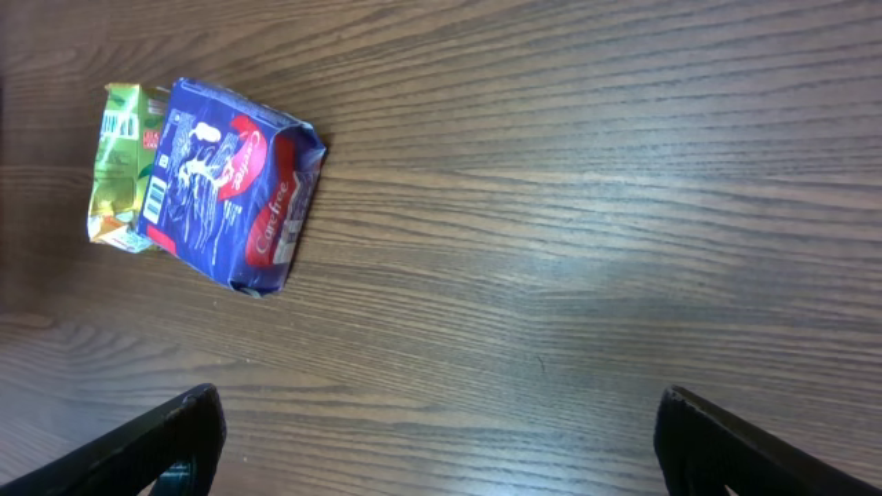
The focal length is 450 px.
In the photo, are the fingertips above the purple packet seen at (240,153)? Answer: no
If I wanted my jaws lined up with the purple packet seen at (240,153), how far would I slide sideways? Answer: 13.4 cm left
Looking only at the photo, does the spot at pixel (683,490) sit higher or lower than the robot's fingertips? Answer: lower
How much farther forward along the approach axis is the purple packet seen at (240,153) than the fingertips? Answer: 22.6 cm
